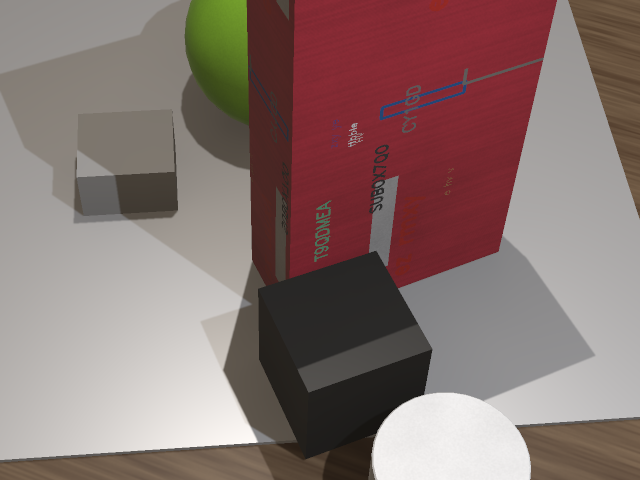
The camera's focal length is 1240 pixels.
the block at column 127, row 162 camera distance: 18.3 inches.
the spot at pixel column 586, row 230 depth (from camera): 18.9 inches.
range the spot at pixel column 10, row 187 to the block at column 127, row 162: 2.1 inches.
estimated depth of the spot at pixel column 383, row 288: 16.0 inches.
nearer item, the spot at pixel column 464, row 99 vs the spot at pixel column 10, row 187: The spot at pixel column 464, row 99.
